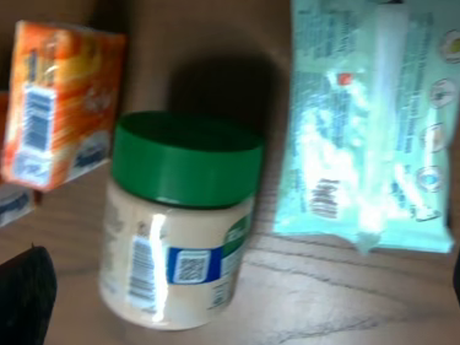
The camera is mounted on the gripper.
### To remove the teal pack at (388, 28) from the shot by discarding one half, left or right, which half goes?
right

### Suppose a check flags an error unless the teal pack sits left of the gripper from the camera's view. Would the check pass?
no

### If the robot collected items in top-down order as shown in the photo, which of the teal pack or the green-lidded jar would be collected later?
the green-lidded jar

### When a scanner sweeps this picture from top to bottom, does it reach the green-lidded jar earlier than the teal pack?
no

